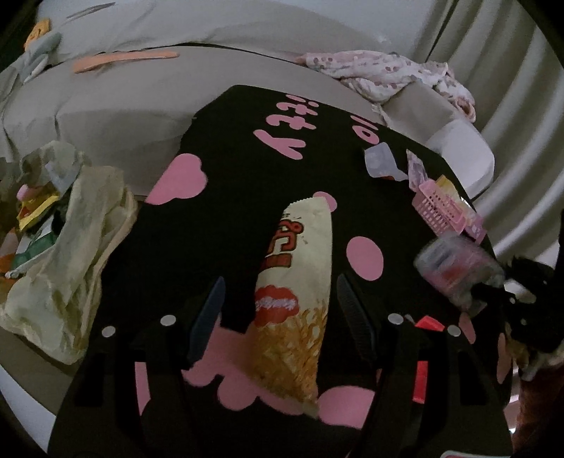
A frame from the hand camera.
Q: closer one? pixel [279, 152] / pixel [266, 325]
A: pixel [266, 325]
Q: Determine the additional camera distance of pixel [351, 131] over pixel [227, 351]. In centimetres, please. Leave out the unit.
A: 22.0
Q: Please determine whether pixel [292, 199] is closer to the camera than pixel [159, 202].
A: no
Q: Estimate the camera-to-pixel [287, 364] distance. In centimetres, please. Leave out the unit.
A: 9.7
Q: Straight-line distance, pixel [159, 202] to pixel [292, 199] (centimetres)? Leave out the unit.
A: 12.5
